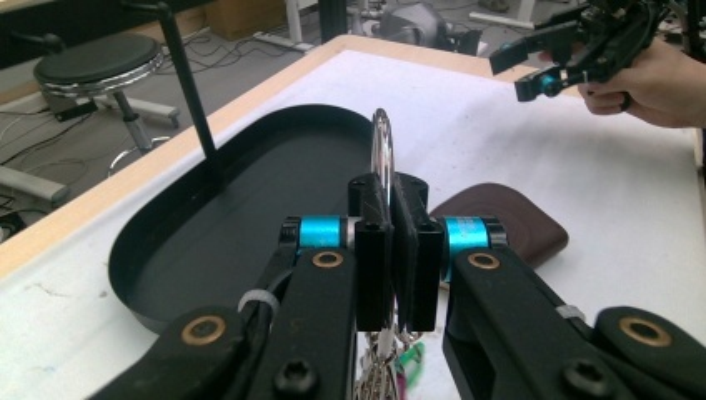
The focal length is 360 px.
Point <62, 305> has a depth from the camera of 0.29 m.
Point <535, 192> has a depth from the camera of 0.36 m.
The estimated depth of point <25, 190> from the camera is 1.29 m.
The estimated distance from point <488, 192> to point <100, 147> is 1.76 m.
From the lens, point <87, 265> is about 0.31 m away.
The z-distance from the camera to point <100, 147> is 1.56 m.
Measured from the camera, point <272, 20> is 2.52 m away.
In this image, the depth of point <488, 192> is roughly 0.32 m.
